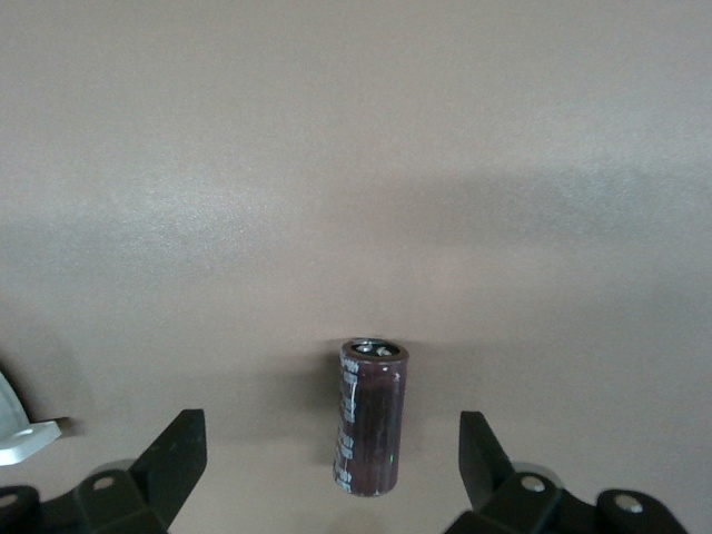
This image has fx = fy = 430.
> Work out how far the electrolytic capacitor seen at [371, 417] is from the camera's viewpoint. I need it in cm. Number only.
17.7
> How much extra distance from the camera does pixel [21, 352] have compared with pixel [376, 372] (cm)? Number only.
3.5
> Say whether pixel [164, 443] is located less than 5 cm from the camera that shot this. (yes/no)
No.
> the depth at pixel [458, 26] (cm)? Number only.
18.1
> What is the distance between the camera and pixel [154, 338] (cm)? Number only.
20.6
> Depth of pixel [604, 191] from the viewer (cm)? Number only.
18.9
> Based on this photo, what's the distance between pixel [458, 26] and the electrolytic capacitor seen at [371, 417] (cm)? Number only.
16.8
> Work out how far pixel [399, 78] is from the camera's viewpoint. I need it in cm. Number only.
18.5
